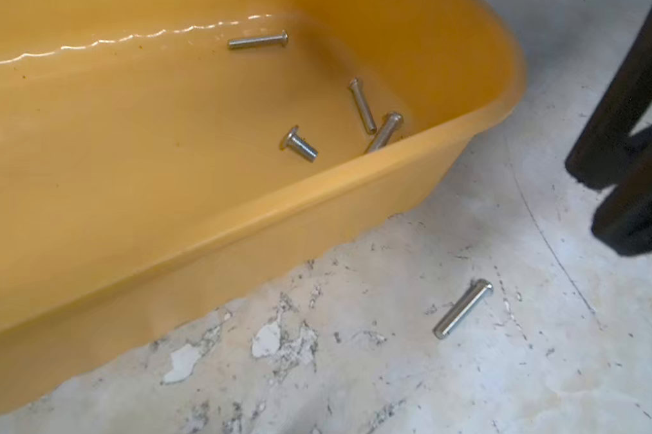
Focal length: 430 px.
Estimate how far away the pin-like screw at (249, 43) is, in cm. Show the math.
True size ≈ 3.2 cm
Endpoints: (229, 47), (287, 37)
Size in the image = √((287 − 229)² + (47 − 37)²) = 59 px
Distance = focal length × true size ÷ size in the image = 430 × 3.2 ÷ 59 = 23.3 cm
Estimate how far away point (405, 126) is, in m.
0.21
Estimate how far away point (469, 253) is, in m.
0.20
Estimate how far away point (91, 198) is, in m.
0.16
